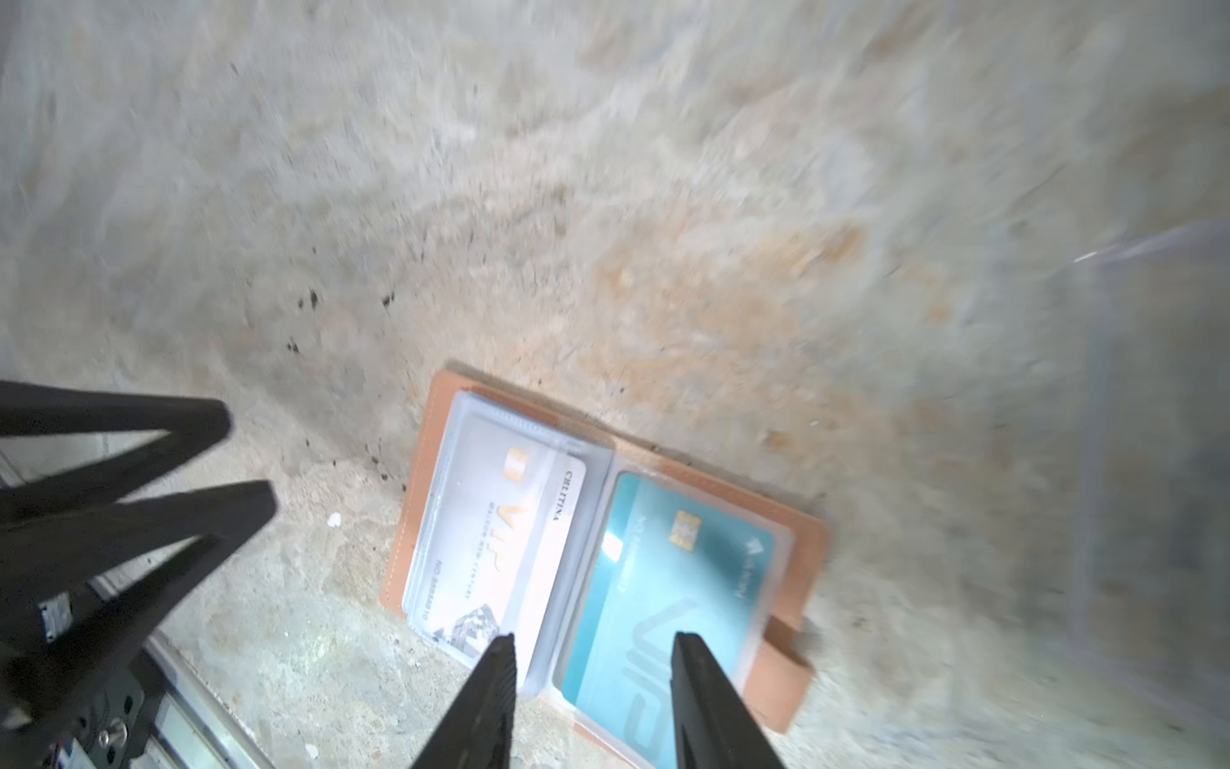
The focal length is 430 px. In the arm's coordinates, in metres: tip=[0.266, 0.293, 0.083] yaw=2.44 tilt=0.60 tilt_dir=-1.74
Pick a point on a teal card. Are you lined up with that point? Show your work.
Teal card: pixel (665, 586)
Going straight down, the gripper lands at: (656, 568)
Error right in the image: about 0.003 m
Error up in the image: about -0.005 m
Image right, in the arm's axes = (cos(yaw), sin(yaw)) = (cos(2.44), sin(2.44)) = (-0.764, 0.645)
Image up, in the arm's axes = (-sin(yaw), cos(yaw)) = (-0.645, -0.764)
Move = error right * image right + error up * image up = 0.003 * (-0.764, 0.645) + (-0.005) * (-0.645, -0.764) = (0.001, 0.006) m
Target = tip + move = (0.266, 0.293) + (0.001, 0.006) = (0.267, 0.299) m
Distance to move = sqrt(0.001^2 + 0.006^2) = 0.006 m
Lined up (within 0.02 m)? 0.006 < 0.02, so yes
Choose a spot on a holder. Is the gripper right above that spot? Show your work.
Holder: pixel (806, 559)
Going straight down, the gripper lands at: (656, 568)
Error right in the image: about 0.050 m
Error up in the image: about 0.006 m
Image right, in the arm's axes = (cos(yaw), sin(yaw)) = (cos(2.44), sin(2.44)) = (-0.764, 0.645)
Image up, in the arm's axes = (-sin(yaw), cos(yaw)) = (-0.645, -0.764)
Move = error right * image right + error up * image up = 0.050 * (-0.764, 0.645) + 0.006 * (-0.645, -0.764) = (-0.042, 0.028) m
Target = tip + move = (0.266, 0.293) + (-0.042, 0.028) = (0.224, 0.321) m
Distance to move = sqrt((-0.042)^2 + 0.028^2) = 0.050 m
Lined up (within 0.02 m)? 0.050 >= 0.02, so no
